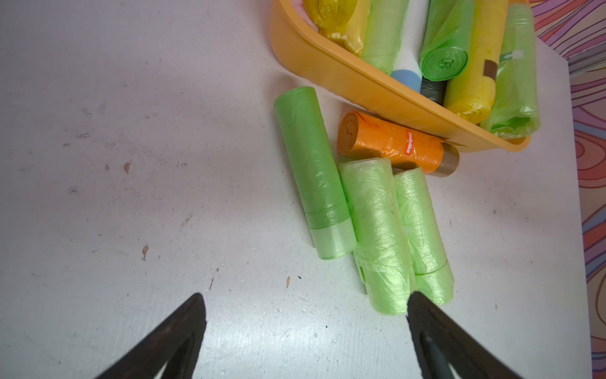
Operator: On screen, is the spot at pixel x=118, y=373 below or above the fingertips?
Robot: below
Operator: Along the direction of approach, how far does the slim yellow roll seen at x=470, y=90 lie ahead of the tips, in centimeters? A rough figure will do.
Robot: around 18 cm
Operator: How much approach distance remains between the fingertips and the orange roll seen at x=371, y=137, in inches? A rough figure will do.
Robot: around 6 in
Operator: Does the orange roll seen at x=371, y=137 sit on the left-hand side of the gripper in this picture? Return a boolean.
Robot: false
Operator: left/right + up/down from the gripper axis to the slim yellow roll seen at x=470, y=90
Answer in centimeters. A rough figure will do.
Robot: right by 17 cm, then up by 7 cm
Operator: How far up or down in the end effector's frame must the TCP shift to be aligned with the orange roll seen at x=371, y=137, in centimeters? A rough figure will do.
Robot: up by 3 cm
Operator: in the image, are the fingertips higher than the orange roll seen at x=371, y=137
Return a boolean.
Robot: false
